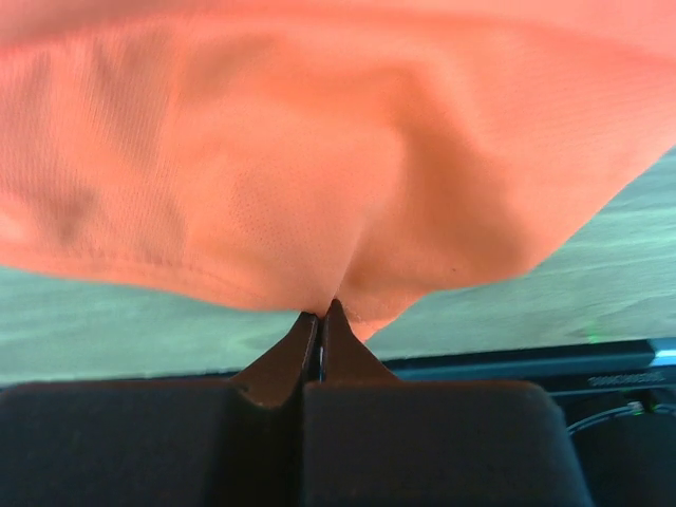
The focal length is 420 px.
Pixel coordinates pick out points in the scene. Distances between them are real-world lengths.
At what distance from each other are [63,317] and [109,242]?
1.86 inches

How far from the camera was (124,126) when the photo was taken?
0.344 ft

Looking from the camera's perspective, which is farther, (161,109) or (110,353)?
(110,353)

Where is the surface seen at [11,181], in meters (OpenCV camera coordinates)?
(-0.088, -0.020, 0.109)

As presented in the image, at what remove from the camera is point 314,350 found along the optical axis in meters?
0.101

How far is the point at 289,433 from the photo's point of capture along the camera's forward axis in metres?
0.052

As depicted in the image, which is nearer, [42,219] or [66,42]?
[66,42]

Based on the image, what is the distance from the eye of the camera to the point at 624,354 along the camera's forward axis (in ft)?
0.595

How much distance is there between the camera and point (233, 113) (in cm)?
10.4

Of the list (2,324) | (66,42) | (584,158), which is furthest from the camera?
(2,324)

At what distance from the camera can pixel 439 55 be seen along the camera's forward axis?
97mm

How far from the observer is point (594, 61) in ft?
0.330

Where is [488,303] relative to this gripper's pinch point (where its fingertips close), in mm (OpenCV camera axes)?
(62, -2, 7)

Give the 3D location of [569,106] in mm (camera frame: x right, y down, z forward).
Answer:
(59, -39, 106)

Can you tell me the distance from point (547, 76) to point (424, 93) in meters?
0.031

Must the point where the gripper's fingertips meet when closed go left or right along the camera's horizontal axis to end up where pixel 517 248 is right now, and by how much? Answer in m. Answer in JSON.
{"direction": "right", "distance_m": 0.061}

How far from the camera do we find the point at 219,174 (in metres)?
0.114

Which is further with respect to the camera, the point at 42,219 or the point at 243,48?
the point at 42,219

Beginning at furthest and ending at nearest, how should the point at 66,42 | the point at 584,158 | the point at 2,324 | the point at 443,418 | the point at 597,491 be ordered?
the point at 597,491
the point at 2,324
the point at 584,158
the point at 66,42
the point at 443,418

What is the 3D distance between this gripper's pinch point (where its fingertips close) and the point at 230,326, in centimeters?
3.7

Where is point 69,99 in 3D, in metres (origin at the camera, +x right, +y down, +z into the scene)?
(-0.066, -0.038, 0.100)

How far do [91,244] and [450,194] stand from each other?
10.7 cm

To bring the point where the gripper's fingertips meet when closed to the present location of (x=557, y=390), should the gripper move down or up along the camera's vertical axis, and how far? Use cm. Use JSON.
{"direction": "down", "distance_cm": 4.3}

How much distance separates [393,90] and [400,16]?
16 millimetres

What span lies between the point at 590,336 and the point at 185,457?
0.605 ft

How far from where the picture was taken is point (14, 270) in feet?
0.437
